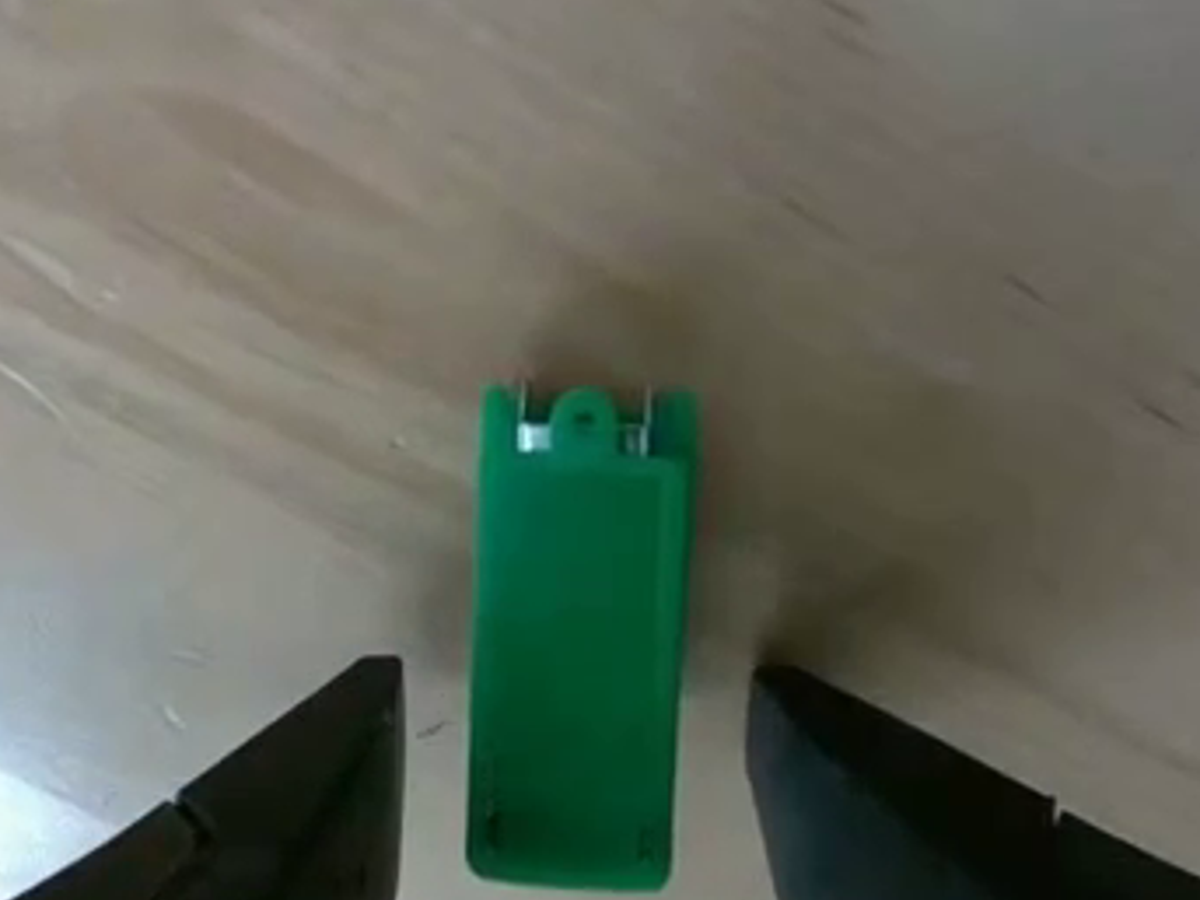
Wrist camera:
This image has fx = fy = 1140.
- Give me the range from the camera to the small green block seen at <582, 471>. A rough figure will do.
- 8 centimeters
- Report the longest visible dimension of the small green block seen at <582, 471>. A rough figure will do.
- 4 centimeters
